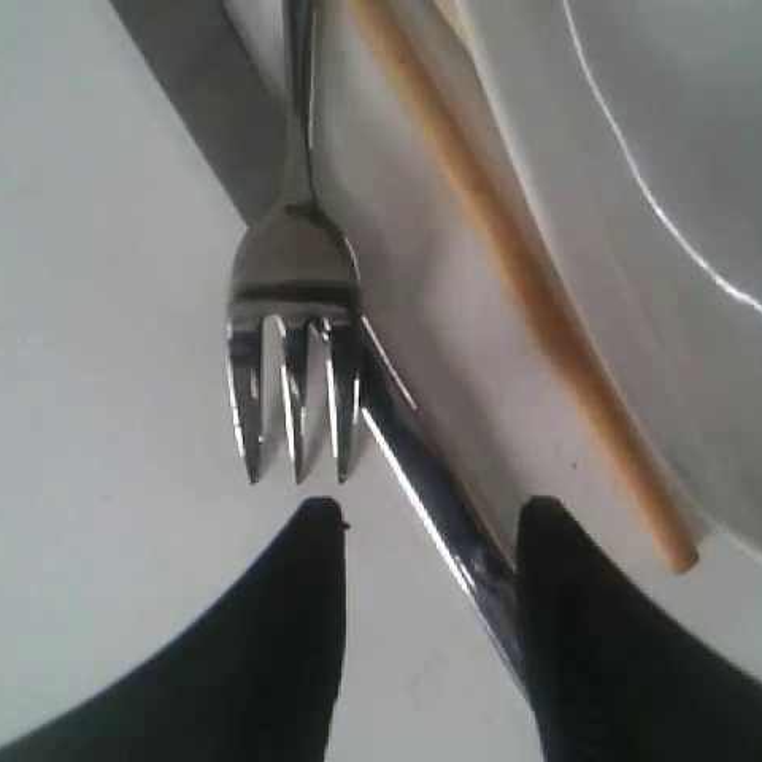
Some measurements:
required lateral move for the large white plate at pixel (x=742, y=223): right
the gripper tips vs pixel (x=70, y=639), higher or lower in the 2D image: higher
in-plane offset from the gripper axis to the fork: 2.5cm left, 2.9cm up
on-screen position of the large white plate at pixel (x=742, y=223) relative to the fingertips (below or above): above
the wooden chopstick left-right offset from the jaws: 1.9cm right
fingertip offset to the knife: 0.2cm left, 0.0cm up, 3.1cm forward
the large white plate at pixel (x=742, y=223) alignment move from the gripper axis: 6.1cm right, 4.0cm up
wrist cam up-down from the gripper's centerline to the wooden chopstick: 3.2cm up
